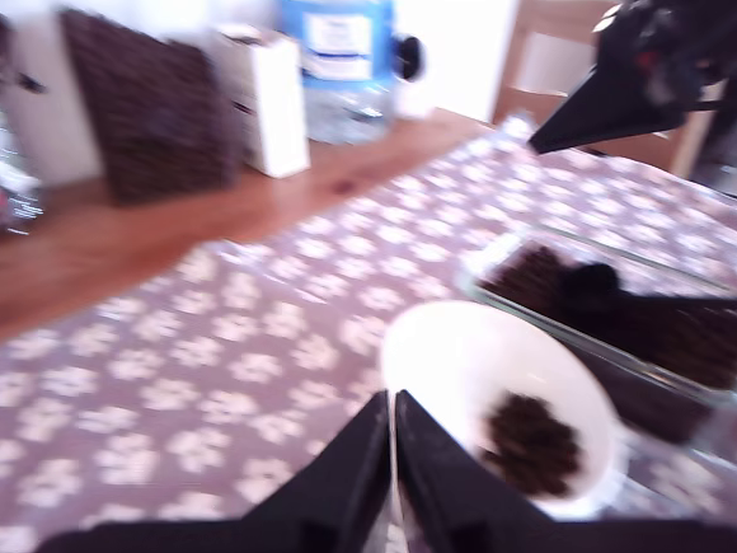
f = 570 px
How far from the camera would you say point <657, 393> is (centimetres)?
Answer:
Looks like 33.5 centimetres.
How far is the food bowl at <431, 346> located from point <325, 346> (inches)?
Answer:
It comes to 5.3 inches.
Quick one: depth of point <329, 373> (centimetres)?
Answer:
Maybe 41.2 centimetres.
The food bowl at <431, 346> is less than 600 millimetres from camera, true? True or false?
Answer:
true
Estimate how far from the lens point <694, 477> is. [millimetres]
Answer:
I'd say 340 millimetres.
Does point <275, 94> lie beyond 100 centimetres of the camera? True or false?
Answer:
false
